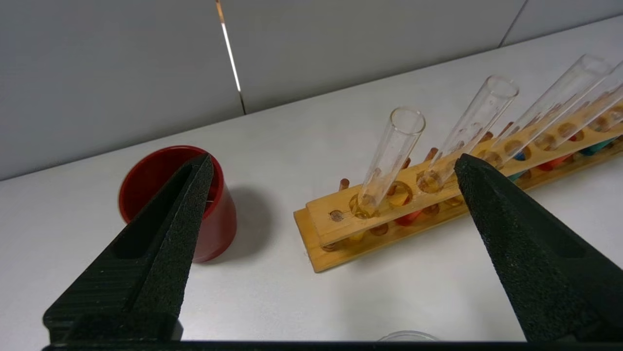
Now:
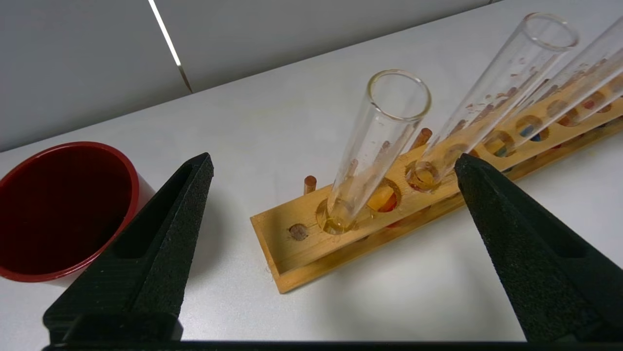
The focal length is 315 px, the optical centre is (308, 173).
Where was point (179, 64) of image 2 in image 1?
[239, 90]
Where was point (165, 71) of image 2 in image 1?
[229, 96]
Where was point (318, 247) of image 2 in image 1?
[350, 227]
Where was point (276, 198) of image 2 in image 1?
[313, 199]
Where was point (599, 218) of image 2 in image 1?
[585, 230]
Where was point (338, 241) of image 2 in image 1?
[365, 223]
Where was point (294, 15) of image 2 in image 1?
[333, 55]
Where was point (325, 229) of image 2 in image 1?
[356, 215]
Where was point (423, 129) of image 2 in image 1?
[432, 148]
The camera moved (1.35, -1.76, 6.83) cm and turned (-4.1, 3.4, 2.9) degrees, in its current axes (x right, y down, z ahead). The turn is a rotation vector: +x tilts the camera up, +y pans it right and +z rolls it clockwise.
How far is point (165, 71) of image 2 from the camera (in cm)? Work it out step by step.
In image 1: (229, 96)
Lens distortion: small
Without the rotation = (229, 96) rotated by (4.1, -3.4, -2.9) degrees = (202, 75)
Parallax in x = 202 - 165 = 37 px
Pixels from centre = 202 - 308 = -106 px
Depth = (focal length * move right - pixels from centre * move ahead) / parallax = (315 * 1.35 - (-106) * 6.83) / 37 = (425.25 - (-723.98)) / 37 = 1149.23 / 37 = 31.1 cm
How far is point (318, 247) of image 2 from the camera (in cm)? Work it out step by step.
In image 1: (350, 227)
Lens distortion: small
Without the rotation = (350, 227) rotated by (4.1, -3.4, -2.9) degrees = (333, 202)
Parallax in y = 202 - 247 = -45 px
Pixels from centre = 202 - 173 = 29 px
Depth = (focal length * move down - pixels from centre * move ahead) / parallax = (315 * (-1.76) - 29 * 6.83) / (-45) = (-554.4 - 198.07) / (-45) = -752.47 / (-45) = 16.7 cm
